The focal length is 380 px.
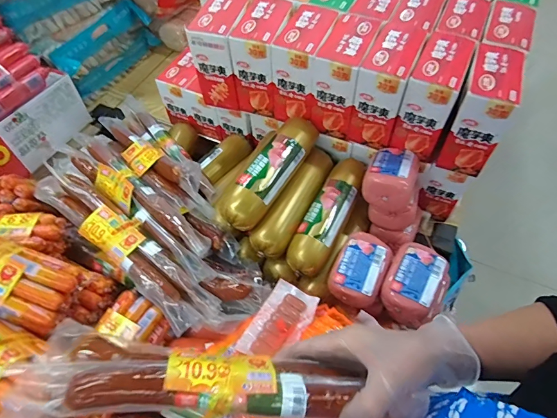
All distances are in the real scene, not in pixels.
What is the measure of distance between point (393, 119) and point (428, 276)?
8.94 inches

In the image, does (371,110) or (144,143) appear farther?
(144,143)

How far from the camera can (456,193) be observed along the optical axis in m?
0.61

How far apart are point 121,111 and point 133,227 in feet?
1.03

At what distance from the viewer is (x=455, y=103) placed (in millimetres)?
483

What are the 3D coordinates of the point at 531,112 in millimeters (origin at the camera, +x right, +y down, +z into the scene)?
(1012, -384, 1480)

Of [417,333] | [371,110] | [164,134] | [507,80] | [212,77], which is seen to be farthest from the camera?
[164,134]

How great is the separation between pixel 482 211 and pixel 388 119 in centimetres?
102.8

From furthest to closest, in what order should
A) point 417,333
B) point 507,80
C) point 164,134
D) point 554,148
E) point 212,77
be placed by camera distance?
1. point 554,148
2. point 164,134
3. point 212,77
4. point 507,80
5. point 417,333

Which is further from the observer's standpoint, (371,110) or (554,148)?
(554,148)

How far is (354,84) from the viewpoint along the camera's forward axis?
529mm

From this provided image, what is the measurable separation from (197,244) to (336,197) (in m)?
0.21

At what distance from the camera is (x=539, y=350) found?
0.33m

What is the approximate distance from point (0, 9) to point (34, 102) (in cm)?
16.0

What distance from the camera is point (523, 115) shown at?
4.914ft

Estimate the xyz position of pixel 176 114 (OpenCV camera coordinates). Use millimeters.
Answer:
(-204, -191, 777)

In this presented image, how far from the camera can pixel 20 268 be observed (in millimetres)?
452

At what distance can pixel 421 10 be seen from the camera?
56.0cm

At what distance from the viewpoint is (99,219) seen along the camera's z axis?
1.789 feet

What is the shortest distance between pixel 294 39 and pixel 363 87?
0.402ft

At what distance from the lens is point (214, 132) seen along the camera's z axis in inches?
30.15

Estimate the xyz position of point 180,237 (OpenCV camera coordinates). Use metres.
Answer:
(-0.136, 0.040, 0.532)

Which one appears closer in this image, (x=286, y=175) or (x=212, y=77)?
(x=286, y=175)
